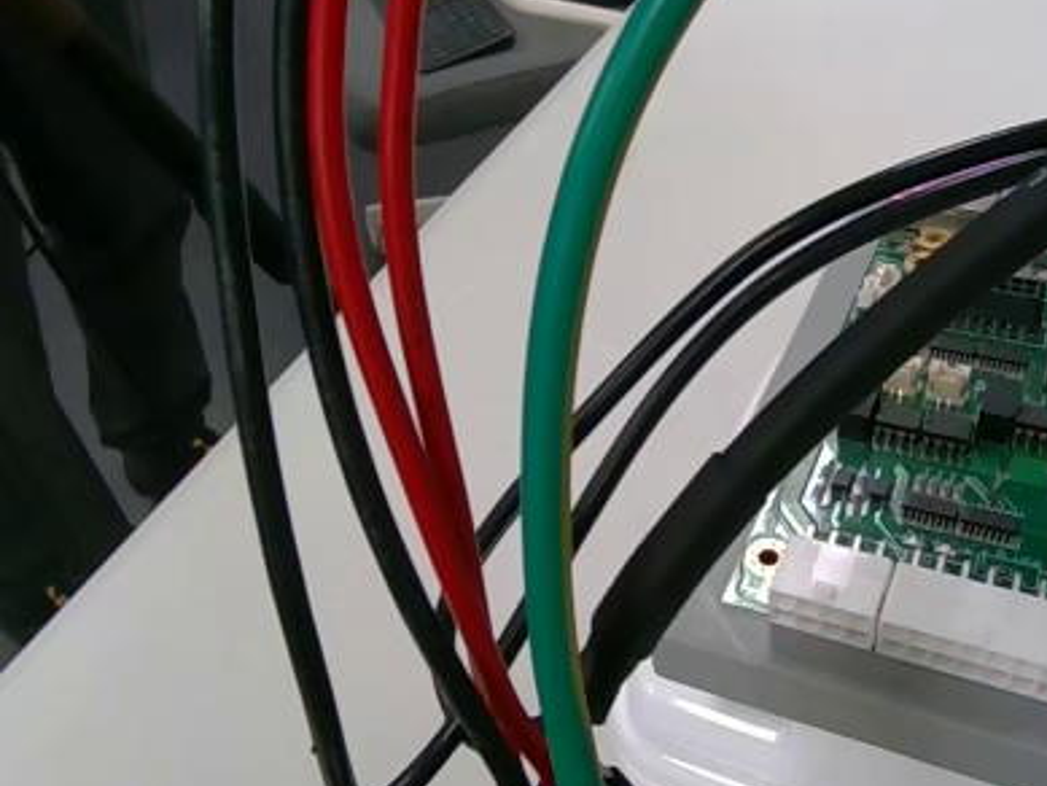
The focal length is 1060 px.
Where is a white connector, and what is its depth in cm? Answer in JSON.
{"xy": [808, 585], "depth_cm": 17.8}
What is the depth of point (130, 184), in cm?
77.0
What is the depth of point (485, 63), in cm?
126.0
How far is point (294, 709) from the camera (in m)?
0.35
